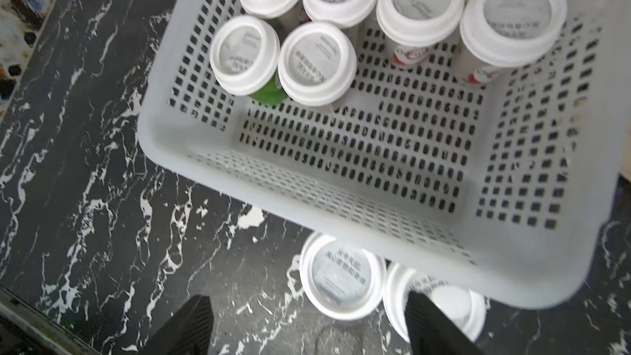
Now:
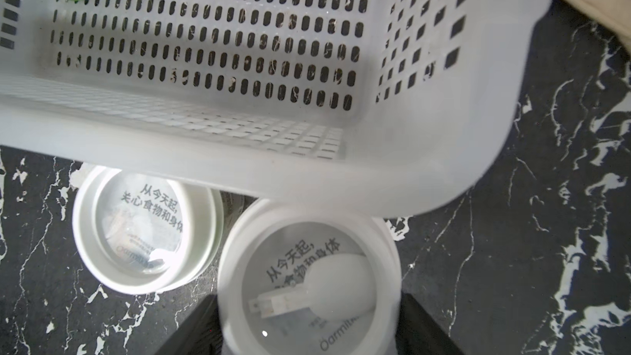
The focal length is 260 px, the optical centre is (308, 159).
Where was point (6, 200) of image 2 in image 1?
[189, 226]
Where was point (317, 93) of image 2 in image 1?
[430, 197]
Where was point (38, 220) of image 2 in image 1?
[209, 245]
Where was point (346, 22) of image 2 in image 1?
[455, 154]
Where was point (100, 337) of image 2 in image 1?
[242, 342]
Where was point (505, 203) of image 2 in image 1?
[565, 301]
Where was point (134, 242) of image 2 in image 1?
[328, 283]
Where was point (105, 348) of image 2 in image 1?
[244, 351]
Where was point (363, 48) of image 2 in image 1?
[466, 173]
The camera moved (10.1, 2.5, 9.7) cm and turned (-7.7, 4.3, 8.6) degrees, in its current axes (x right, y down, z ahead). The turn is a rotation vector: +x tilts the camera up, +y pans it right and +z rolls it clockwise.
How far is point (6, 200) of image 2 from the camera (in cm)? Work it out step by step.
Match in image 1: (189, 226)
Lens distortion: small
Corrected for the turn = (189, 226) rotated by (7.7, -4.3, -8.6) degrees = (178, 210)
Shift in x = 178 - 6 = 172 px
Pixels from centre = 178 - 308 = -130 px
Depth = (focal length · move right - pixels from centre · move ahead) / shift = (260 · 10.1 - (-130) · 9.7) / 172 = (2626 - (-1261)) / 172 = 3887 / 172 = 22.6 cm
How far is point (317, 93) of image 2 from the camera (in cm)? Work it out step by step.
Match in image 1: (430, 197)
Lens distortion: small
Corrected for the turn = (430, 197) rotated by (7.7, -4.3, -8.6) degrees = (408, 145)
Shift in x = 408 - 317 = 91 px
Pixels from centre = 408 - 308 = 100 px
Depth = (focal length · move right - pixels from centre · move ahead) / shift = (260 · 10.1 - 100 · 9.7) / 91 = (2626 - 970) / 91 = 1656 / 91 = 18.2 cm
